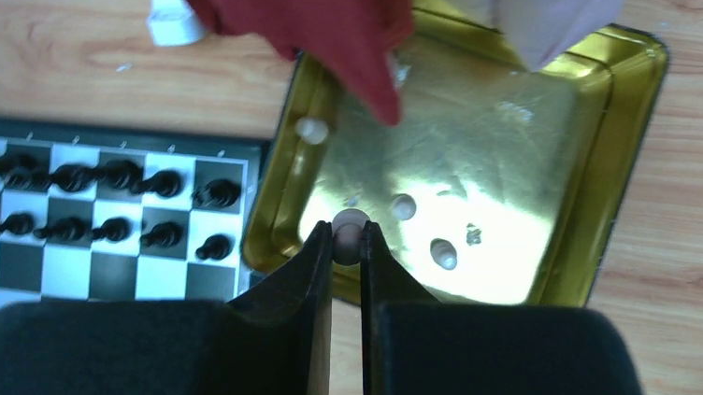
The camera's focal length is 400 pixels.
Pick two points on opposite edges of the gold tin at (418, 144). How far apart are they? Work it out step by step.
Actual span: about 17.2 cm
Edges: (280, 123), (627, 178)
Span in the image = sqrt((627 - 280)^2 + (178 - 123)^2) = 351 px
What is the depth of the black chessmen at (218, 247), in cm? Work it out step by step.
Actual span: about 1.7 cm
Edges: (200, 247), (231, 247)
Span in the image = 231 - 200 = 31 px
Depth = focal length * actual span / span in the image = 400 * 1.7 / 31 = 21.9 cm
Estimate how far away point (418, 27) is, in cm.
24.3
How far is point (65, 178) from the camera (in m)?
0.24
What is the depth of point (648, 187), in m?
0.24
